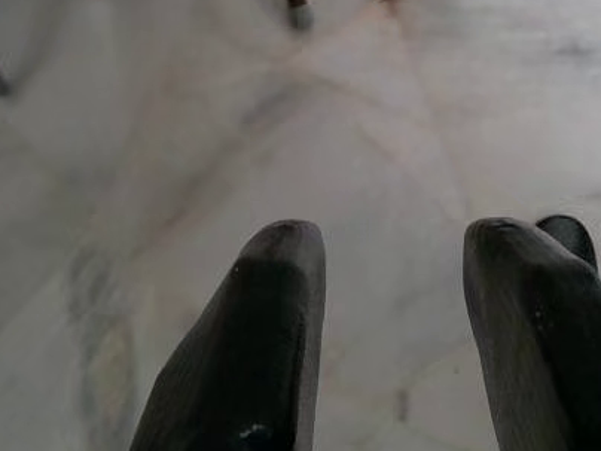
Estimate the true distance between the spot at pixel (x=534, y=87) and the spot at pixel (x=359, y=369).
36.2 cm
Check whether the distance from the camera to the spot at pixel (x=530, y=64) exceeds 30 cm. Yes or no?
Yes
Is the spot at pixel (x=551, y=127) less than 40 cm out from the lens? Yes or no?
No
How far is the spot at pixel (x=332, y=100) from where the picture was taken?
68.5 cm
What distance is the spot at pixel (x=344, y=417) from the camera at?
67.0 cm
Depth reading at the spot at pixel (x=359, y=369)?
66.7 cm
